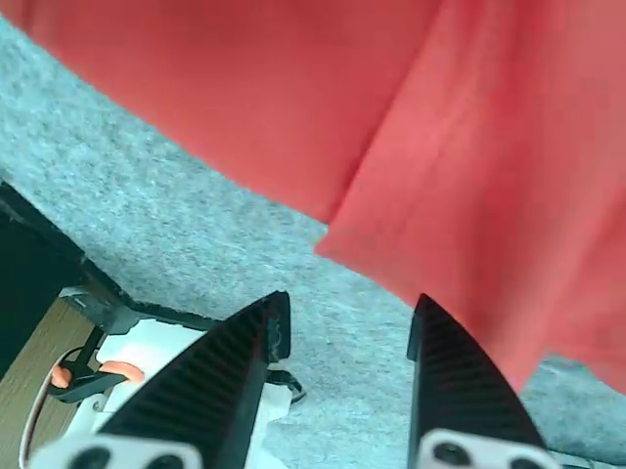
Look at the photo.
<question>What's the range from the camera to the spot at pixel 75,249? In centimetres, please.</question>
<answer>19.4 cm, roughly.</answer>
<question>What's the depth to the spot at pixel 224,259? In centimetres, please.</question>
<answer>Estimated at 18.2 cm.</answer>
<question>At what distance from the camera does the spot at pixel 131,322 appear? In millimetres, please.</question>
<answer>Roughly 231 mm.</answer>
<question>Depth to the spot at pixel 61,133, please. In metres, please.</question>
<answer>0.146 m or so.</answer>
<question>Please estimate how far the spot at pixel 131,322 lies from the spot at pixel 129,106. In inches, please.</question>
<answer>Looks like 5.4 in.</answer>
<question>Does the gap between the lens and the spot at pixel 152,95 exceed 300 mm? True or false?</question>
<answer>false</answer>
